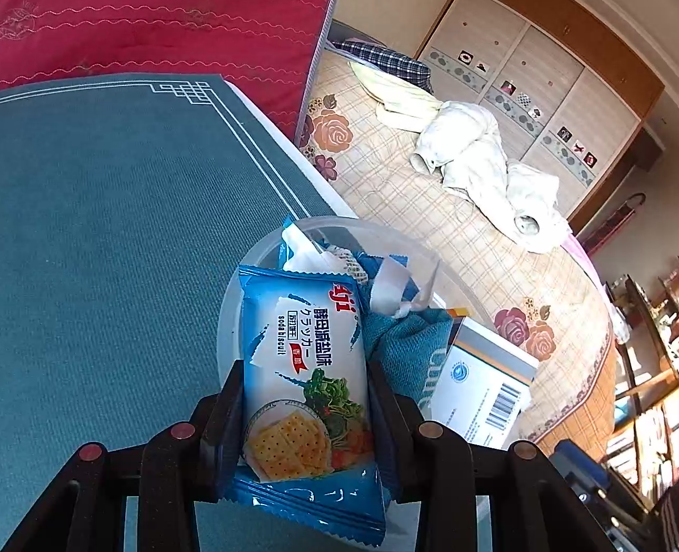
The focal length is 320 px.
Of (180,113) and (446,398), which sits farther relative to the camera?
(180,113)

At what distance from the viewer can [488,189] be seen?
0.888 m

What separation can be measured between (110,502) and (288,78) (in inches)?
29.57

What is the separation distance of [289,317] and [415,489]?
0.074 meters

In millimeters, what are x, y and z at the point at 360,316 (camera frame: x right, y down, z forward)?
(8, 16, 125)

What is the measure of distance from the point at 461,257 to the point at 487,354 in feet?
2.554

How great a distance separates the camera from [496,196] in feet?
2.914

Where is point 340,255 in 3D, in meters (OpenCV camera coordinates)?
(0.000, -0.011, 0.181)

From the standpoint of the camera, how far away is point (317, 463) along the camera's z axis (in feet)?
0.293

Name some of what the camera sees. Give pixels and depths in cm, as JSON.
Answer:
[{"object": "counter", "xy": [44, 257], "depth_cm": 13.6}]

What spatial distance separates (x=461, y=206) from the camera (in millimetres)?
893

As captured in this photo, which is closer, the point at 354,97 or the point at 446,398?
the point at 446,398

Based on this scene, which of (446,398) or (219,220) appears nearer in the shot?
(446,398)

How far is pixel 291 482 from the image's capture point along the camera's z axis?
85 millimetres

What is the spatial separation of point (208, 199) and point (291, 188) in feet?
0.284

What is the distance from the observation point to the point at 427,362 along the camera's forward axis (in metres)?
0.124

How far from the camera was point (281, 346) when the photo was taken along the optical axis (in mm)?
111

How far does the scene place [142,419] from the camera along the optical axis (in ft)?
0.405
